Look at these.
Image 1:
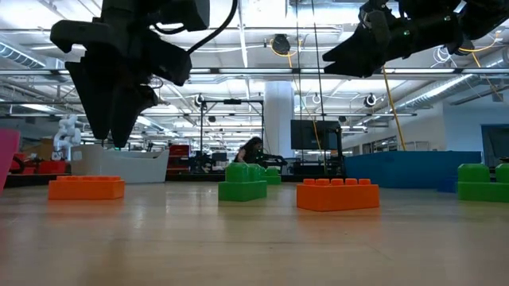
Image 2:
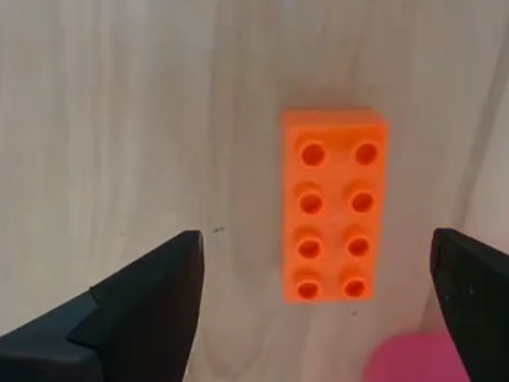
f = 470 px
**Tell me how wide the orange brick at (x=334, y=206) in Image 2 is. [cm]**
3.1 centimetres

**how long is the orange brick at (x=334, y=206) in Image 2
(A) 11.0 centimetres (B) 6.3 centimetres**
B

